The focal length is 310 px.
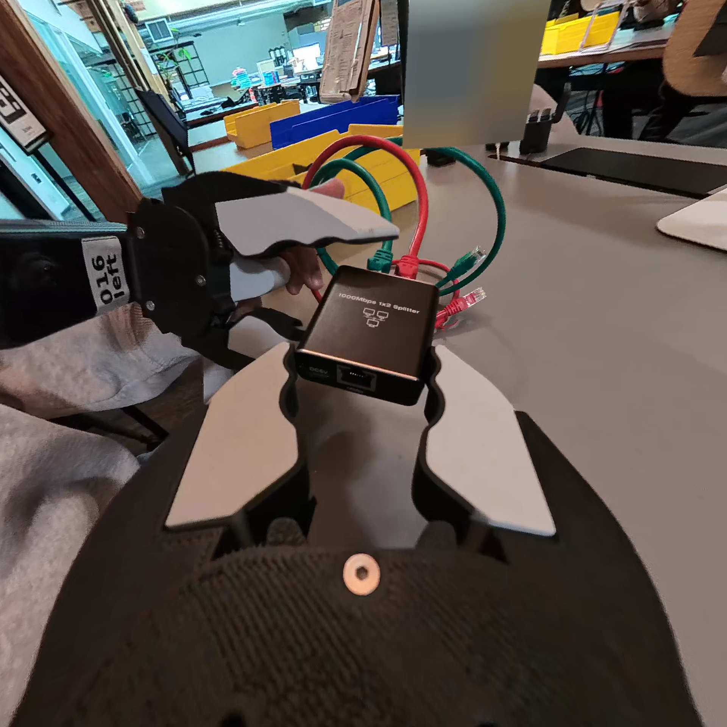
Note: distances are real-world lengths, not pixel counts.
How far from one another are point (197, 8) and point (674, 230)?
7420 mm

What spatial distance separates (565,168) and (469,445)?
638mm

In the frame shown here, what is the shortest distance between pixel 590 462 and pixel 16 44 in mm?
2019

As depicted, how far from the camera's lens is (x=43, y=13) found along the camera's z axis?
395.1 centimetres

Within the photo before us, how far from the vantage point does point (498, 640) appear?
0.044 meters

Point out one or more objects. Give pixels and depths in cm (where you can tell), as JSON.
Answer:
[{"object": "switch", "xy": [369, 326], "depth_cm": 12.8}, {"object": "green cord", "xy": [501, 212]}, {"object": "grey tabletop", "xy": [590, 354], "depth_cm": 24.5}, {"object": "red cord", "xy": [423, 212]}]

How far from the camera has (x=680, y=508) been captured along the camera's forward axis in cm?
16.4

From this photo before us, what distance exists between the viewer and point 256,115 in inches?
46.41

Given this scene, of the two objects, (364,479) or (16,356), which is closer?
(364,479)

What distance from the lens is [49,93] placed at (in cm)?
117.2

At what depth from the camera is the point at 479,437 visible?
8.2 centimetres

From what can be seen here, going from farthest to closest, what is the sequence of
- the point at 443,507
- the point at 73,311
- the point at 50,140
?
the point at 50,140, the point at 73,311, the point at 443,507

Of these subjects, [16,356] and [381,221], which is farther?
[16,356]

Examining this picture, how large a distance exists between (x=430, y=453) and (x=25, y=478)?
0.279m

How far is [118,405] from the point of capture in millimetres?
303

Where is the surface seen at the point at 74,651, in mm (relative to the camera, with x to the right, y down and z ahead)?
(-42, 42, 45)

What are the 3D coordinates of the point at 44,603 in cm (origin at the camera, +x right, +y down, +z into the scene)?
(-17.8, 13.4, 17.0)

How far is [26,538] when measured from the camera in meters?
0.196
